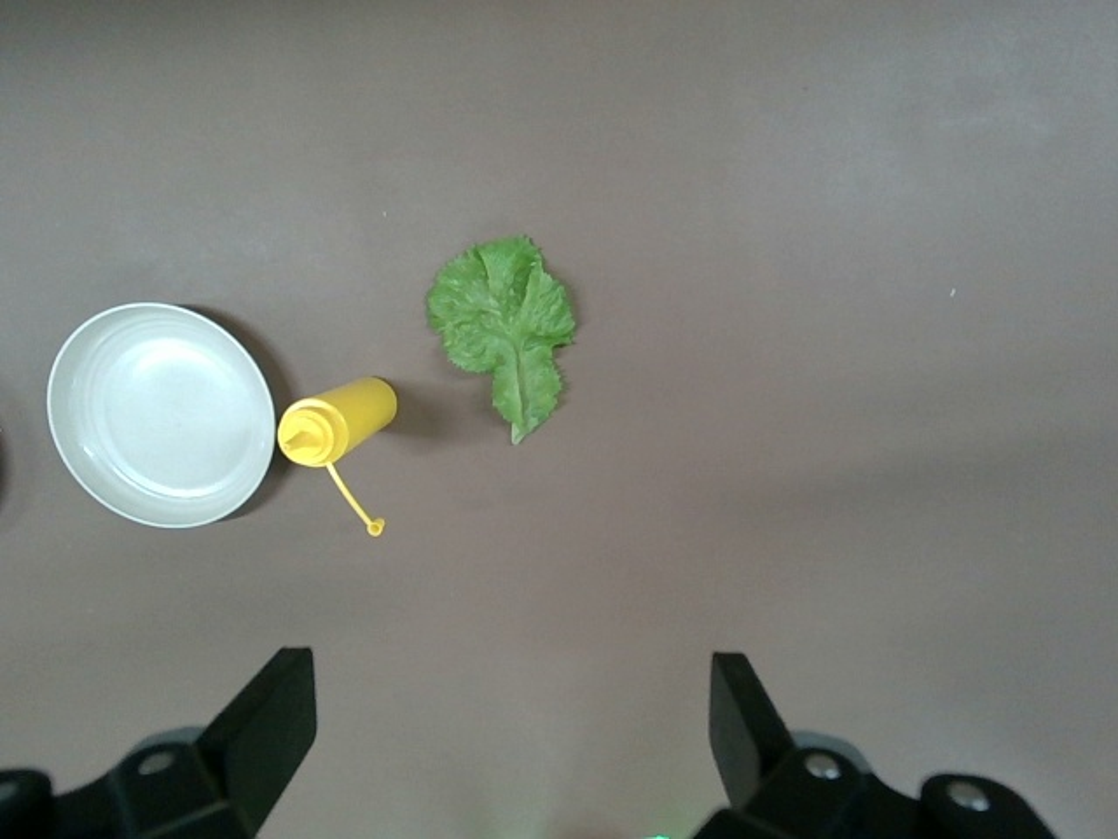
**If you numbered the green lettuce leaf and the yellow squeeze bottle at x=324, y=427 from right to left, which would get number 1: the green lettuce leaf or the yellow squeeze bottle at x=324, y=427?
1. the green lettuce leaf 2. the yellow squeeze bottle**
1

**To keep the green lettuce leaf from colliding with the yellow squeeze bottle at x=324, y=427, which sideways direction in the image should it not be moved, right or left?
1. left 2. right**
1

